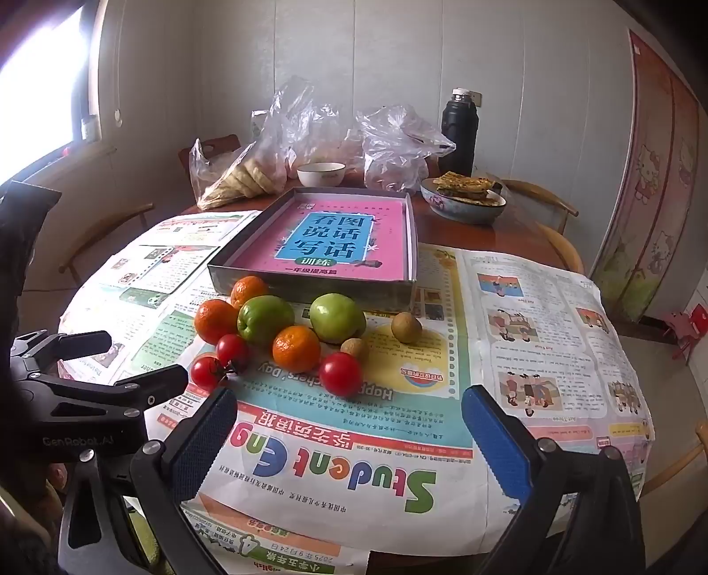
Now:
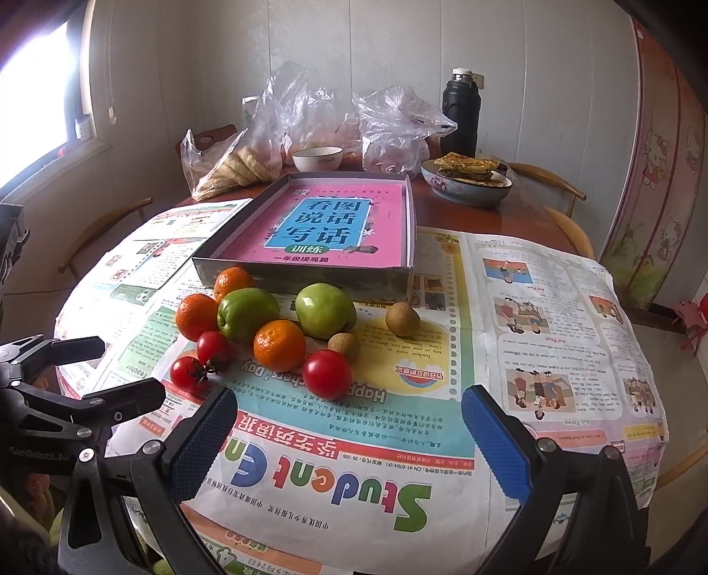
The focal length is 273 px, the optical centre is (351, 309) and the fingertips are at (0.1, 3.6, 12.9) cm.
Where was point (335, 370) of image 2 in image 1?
[349, 371]
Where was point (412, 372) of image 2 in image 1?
[415, 374]
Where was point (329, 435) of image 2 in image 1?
[343, 428]
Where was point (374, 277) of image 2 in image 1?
[379, 289]
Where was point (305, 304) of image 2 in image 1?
[320, 312]
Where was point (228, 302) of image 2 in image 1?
[250, 308]
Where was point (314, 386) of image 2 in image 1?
[330, 385]
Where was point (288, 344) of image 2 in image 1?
[306, 347]
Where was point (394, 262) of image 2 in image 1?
[397, 276]
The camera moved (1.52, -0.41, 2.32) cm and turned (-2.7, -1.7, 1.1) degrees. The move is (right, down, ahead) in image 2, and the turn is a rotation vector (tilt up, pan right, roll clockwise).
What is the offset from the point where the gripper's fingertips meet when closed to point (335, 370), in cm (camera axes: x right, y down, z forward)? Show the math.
Same point in image 1: (349, 371)
Lens distortion: small
Without the rotation = (349, 371) rotated by (2.7, 1.7, -1.1) degrees = (358, 358)
Disparity in x = 358 - 335 = 23 px
Pixels from centre = 358 - 351 = 7 px
Depth = (focal length * move right - pixels from centre * move ahead) / disparity = (273 * 1.52 - 7 * 2.32) / 23 = (414.96 - 16.24) / 23 = 398.72 / 23 = 17.3 cm
Right of the camera = (x - centre x) * depth / focal length = (335 - 351) * 17.3 / 273 = -1.0 cm
Down from the camera = (y - centre y) * depth / focal length = (370 - 309) * 17.3 / 273 = 3.9 cm
Offset = (right, down, depth) - fingertips = (-1.0, 3.9, 17.3) - (0.1, 3.6, 12.9) = (-1.1, 0.3, 4.4) cm
Is that point where the fingertips would close? no
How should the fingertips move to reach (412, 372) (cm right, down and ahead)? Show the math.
Same point in image 1: (415, 374)
Lens distortion: too large to triangulate
Depth ~ 19.2 cm
Right of the camera ~ 4.5 cm
Down from the camera ~ 4.6 cm
Offset = (right, down, depth) - fingertips = (4.5, 4.6, 19.2) - (0.1, 3.6, 12.9) = (4.4, 1.0, 6.3) cm
Is that point where the fingertips would close? no
